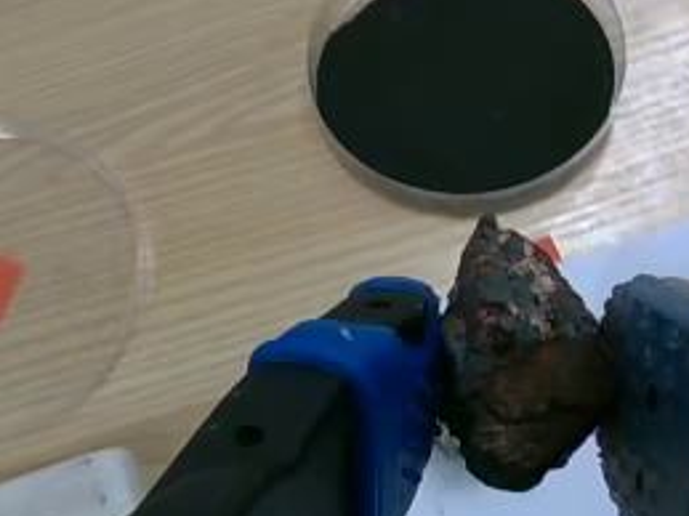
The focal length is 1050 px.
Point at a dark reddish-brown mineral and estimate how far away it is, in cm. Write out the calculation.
Position in the image: (533, 379)
Edges: (453, 292), (575, 447)
Apparent size = sqrt((575 - 453)^2 + (447 - 292)^2) = 197 px
True size ≈ 2.7 cm
Distance from the camera = focal length * true size / apparent size = 1050 * 2.7 / 197 = 14.4 cm
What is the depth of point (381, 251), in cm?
28.3
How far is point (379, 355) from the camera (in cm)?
12.2
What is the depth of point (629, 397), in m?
0.14
